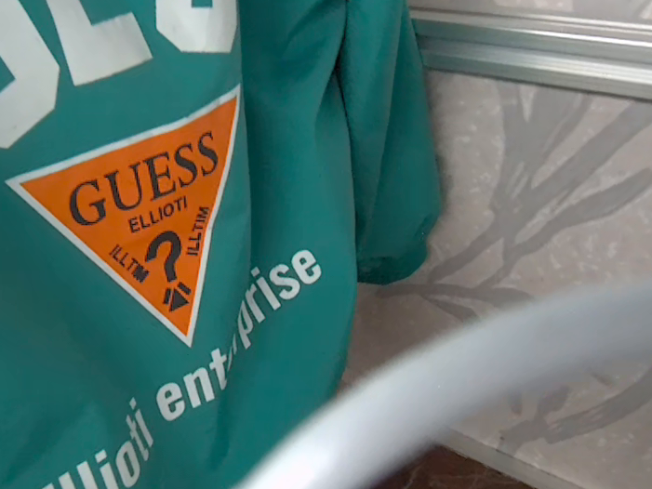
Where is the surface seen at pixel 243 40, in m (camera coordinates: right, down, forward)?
(-0.041, -0.088, 0.297)

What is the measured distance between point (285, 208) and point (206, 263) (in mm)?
60

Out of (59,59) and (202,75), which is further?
(202,75)

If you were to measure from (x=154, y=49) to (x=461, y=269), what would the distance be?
383mm

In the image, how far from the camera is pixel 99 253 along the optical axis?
241 millimetres

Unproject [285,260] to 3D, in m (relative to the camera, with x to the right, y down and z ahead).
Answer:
(-0.024, 0.009, 0.332)

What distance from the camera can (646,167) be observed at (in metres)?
0.436

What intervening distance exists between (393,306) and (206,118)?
1.336ft

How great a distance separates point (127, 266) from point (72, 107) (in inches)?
2.62

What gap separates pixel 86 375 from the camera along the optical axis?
0.235m

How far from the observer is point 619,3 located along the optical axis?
1.287ft

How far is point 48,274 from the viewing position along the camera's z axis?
22.6 centimetres

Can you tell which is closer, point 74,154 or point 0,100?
point 0,100

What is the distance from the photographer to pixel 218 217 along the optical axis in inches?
10.71

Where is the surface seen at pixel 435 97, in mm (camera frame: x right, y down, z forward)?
(77, -99, 484)

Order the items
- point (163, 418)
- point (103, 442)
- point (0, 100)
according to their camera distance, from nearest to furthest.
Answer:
1. point (0, 100)
2. point (103, 442)
3. point (163, 418)

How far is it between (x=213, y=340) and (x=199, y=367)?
0.014m

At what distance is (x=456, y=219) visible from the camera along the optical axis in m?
0.533

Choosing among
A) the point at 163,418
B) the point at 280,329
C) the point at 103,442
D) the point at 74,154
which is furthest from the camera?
the point at 280,329

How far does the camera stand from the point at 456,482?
0.603 meters

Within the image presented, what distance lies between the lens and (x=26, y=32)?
0.193 meters

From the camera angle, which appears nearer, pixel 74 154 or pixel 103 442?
pixel 74 154

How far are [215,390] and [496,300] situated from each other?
0.329 m
